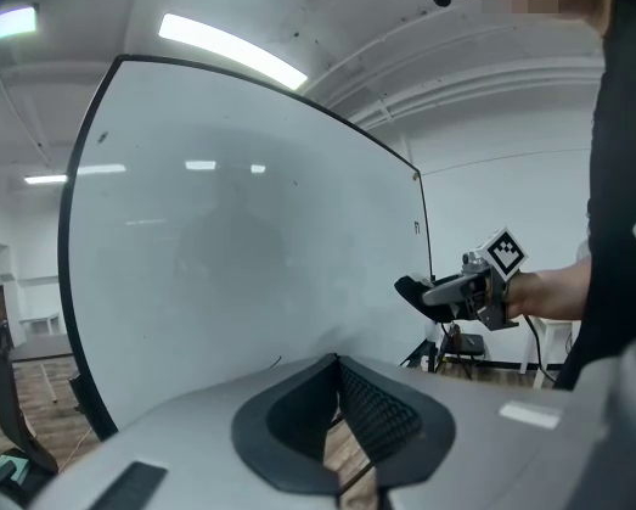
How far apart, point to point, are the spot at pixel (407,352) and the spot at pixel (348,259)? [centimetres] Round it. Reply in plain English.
Straight line: 53 centimeters.
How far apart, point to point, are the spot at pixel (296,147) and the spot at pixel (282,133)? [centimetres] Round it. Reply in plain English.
Straight line: 5 centimeters.
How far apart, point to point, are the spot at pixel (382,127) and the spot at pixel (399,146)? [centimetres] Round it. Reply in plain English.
Straight line: 45 centimeters.
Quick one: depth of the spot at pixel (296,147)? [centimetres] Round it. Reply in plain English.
It's roughly 41 centimeters from the lens.
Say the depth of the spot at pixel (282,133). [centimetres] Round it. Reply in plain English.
The camera is 39 centimeters from the spot at pixel (282,133).
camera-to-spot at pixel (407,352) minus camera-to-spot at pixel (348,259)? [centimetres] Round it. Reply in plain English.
Just about 18 centimeters.
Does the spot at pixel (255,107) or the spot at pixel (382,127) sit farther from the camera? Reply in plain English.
The farther one is the spot at pixel (382,127).
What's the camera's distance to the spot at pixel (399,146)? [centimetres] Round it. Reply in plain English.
It's 210 centimeters away.
